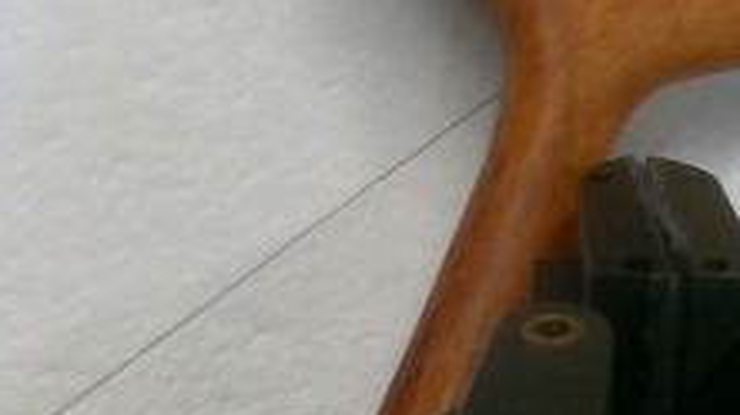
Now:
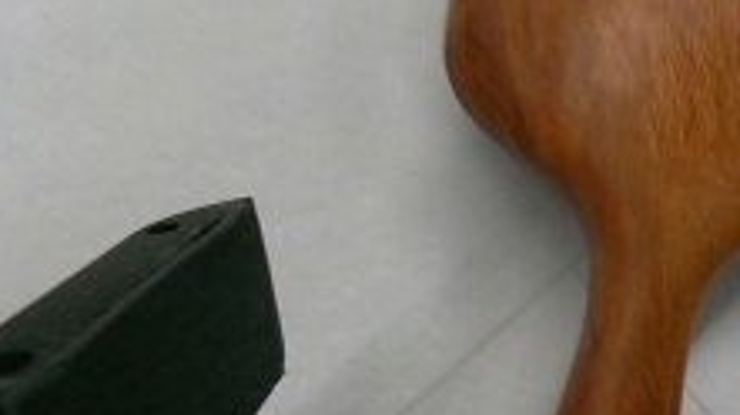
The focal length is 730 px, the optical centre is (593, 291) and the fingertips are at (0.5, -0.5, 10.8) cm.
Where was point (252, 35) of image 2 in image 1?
out of view
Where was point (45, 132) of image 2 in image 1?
out of view
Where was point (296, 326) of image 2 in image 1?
[182, 132]
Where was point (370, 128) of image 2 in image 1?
out of view
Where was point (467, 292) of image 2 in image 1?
[377, 113]
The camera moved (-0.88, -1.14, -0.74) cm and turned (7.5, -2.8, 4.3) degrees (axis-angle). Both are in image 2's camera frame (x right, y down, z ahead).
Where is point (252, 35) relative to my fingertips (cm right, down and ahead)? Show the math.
In image 1: out of view, so can't triangulate
Estimated depth ≈ 14.2 cm
Right of the camera = (x - centre x) × depth / focal length = (252 - 593) × 14.2 / 730 = -6.6 cm
Down from the camera = (y - centre y) × depth / focal length = (35 - 291) × 14.2 / 730 = -5.0 cm
From the fingertips = (right, down, depth) - fingertips = (-6.6, -5.0, 14.2) - (0.5, -0.5, 10.8) = (-7.1, -4.5, 3.4) cm
Between the fingers? no
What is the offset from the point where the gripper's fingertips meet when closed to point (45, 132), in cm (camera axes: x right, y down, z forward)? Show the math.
In image 1: out of view, so can't triangulate
Estimated depth ≈ 13.2 cm
Right of the camera = (x - centre x) × depth / focal length = (45 - 593) × 13.2 / 730 = -9.9 cm
Down from the camera = (y - centre y) × depth / focal length = (132 - 291) × 13.2 / 730 = -2.9 cm
From the fingertips = (right, down, depth) - fingertips = (-9.9, -2.9, 13.2) - (0.5, -0.5, 10.8) = (-10.4, -2.4, 2.4) cm
Between the fingers? no
